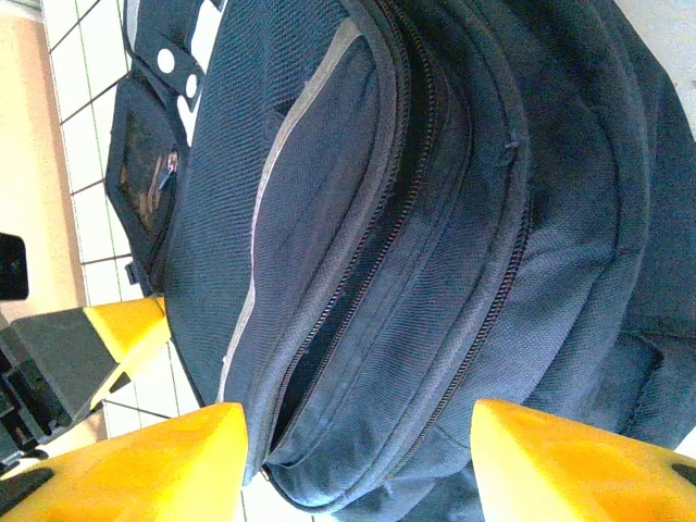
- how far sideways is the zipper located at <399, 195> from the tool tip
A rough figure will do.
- 12 millimeters right
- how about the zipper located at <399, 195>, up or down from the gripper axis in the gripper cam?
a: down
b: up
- b
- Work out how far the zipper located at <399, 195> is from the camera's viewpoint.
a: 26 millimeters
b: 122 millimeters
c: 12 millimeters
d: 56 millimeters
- b
